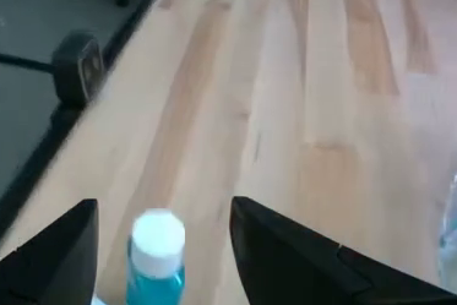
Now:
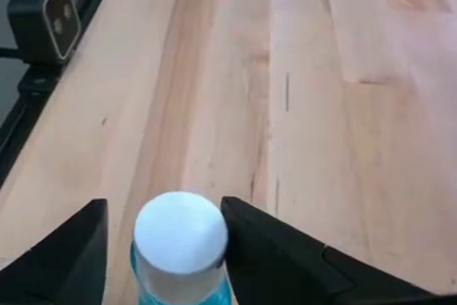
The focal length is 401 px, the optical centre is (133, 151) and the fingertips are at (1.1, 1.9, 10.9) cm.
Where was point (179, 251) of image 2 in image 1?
[157, 244]
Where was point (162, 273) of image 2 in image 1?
[147, 255]
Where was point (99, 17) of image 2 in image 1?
[119, 66]
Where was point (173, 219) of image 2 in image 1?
[157, 230]
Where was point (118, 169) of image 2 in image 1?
[120, 191]
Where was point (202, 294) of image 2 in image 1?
[168, 269]
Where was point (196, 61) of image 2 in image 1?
[192, 113]
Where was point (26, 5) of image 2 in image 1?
[68, 59]
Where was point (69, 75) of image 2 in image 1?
[90, 110]
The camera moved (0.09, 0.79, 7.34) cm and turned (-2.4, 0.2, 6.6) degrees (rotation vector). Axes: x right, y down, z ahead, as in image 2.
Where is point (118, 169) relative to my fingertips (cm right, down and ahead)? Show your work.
Same point in image 1: (120, 191)
Lens distortion: small
Without the rotation = (120, 191) rotated by (2.4, -0.2, -6.6) degrees = (122, 175)
Disparity in y = 175 - 169 = 6 px, too small to triangulate
Depth by eye: about 22.3 cm
Right of the camera = (x - centre x) * depth / focal length = (118 - 133) * 22.3 / 401 = -0.8 cm
Down from the camera = (y - centre y) * depth / focal length = (169 - 151) * 22.3 / 401 = 1.0 cm
From the fingertips = (right, down, depth) - fingertips = (-0.8, 1.0, 22.3) - (1.1, 1.9, 10.9) = (-1.9, -0.9, 11.4) cm
Would the fingertips close on that exact spot? no
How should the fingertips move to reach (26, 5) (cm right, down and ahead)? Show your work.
Same point in image 1: (68, 59)
Lens distortion: small
Without the rotation = (68, 59) rotated by (2.4, -0.2, -6.6) degrees = (55, 49)
Disparity in y = 49 - 5 = 44 px
Pixels from centre = 49 - 151 = -102 px
Depth = (focal length * move down - pixels from centre * move ahead) / disparity = (401 * 0.79 - (-102) * 7.34) / 44 = (316.79 - (-748.68)) / 44 = 1065.47 / 44 = 24.2 cm
Right of the camera = (x - centre x) * depth / focal length = (26 - 133) * 24.2 / 401 = -6.5 cm
Down from the camera = (y - centre y) * depth / focal length = (5 - 151) * 24.2 / 401 = -8.8 cm
From the fingertips = (right, down, depth) - fingertips = (-6.5, -8.8, 24.2) - (1.1, 1.9, 10.9) = (-7.6, -10.7, 13.3) cm
Would the fingertips close on that exact spot? no
